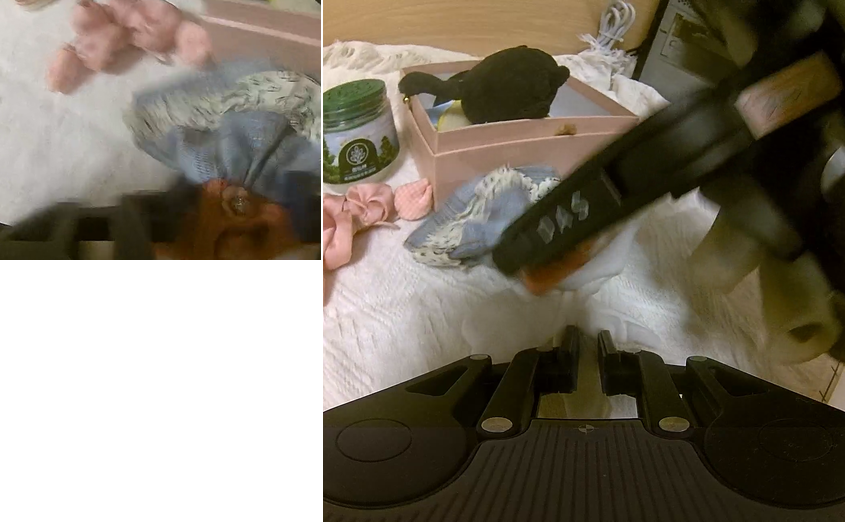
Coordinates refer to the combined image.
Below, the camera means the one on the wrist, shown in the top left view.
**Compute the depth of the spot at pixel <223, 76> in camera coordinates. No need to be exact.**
I'd say 15 centimetres.

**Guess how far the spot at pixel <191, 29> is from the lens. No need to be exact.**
Its depth is about 20 centimetres.

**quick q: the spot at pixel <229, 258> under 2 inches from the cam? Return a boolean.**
False

